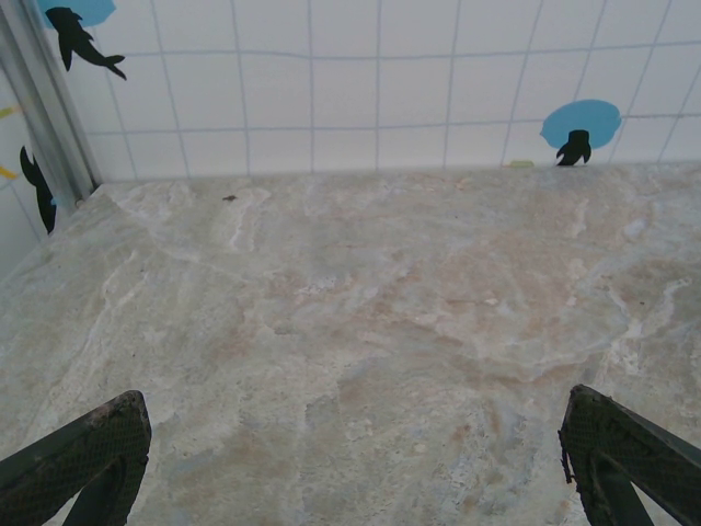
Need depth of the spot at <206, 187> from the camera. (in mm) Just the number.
441

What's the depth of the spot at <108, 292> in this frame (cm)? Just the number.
31.0

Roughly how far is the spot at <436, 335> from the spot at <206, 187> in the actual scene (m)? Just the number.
0.293

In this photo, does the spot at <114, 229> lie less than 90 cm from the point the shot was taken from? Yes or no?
yes

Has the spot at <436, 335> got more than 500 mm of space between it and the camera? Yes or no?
no

